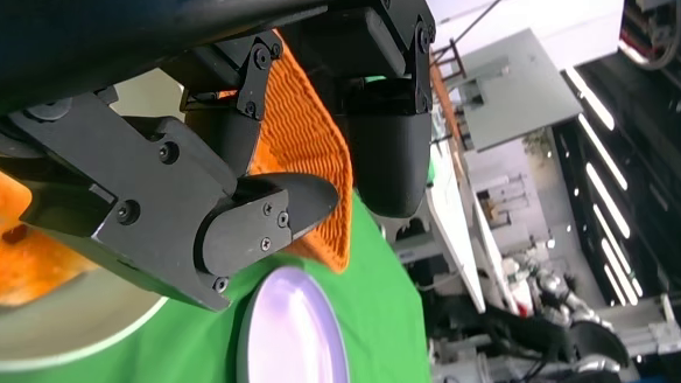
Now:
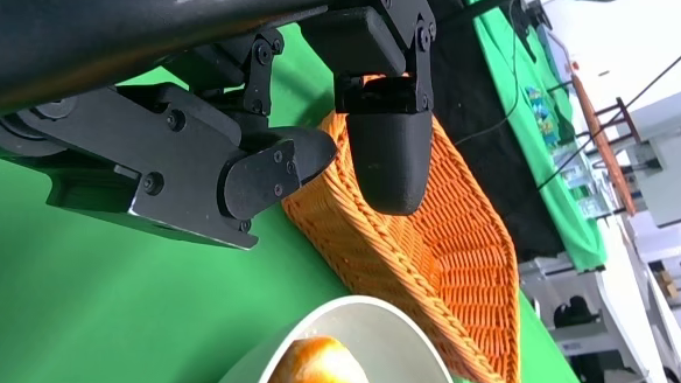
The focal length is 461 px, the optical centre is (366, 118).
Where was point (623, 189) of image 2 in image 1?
[450, 119]
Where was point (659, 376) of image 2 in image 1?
[472, 272]
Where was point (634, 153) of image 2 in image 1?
[464, 90]
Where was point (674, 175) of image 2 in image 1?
[493, 109]
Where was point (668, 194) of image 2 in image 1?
[487, 125]
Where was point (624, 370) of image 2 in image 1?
[448, 274]
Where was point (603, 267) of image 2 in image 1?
[432, 184]
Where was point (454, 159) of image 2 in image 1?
[297, 76]
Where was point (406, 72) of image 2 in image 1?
on the gripper
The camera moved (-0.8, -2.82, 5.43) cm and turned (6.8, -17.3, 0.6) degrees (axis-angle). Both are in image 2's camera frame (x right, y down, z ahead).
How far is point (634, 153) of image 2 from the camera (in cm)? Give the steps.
Same point in image 1: (464, 90)
Lens distortion: small
Without the rotation = (464, 90) rotated by (-6.8, 17.3, -0.6) degrees = (625, 143)
Shift in y = 143 − 153 = -10 px
Pixels from centre = 143 − 118 = 25 px
Depth = (focal length × move down − pixels from centre × move ahead) ÷ shift = (461 × (-2.82) − 25 × 5.43) ÷ (-10) = (-1300.02 − 135.75) ÷ (-10) = -1435.77 ÷ (-10) = 143.6 cm
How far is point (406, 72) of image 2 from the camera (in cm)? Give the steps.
Same point in image 1: it moves with the camera, so can't triangulate
Estimated depth ≈ 13.5 cm
